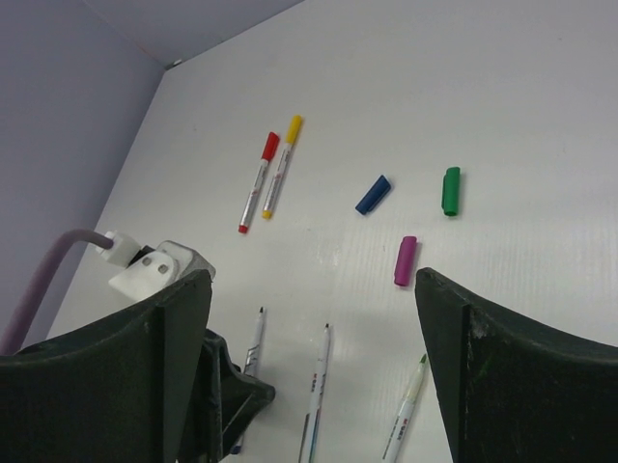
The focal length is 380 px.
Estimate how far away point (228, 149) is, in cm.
56.3
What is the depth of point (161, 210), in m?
0.606
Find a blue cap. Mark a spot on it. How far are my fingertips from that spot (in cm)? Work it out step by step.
Where the fingertips would meet: at (312, 276), depth ≈ 15.0 cm
Blue cap: at (373, 195), depth ≈ 36.0 cm
Ahead = object depth − fingertip depth = 36.0 − 15.0 = 21.0 cm
Right of the fingertips ≈ 5.6 cm
Down from the fingertips ≈ -5.5 cm
Total distance = √(ahead² + right² + down²) = √(21.0² + 5.6² + (-5.5)²) = 22.4 cm
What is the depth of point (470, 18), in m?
0.391
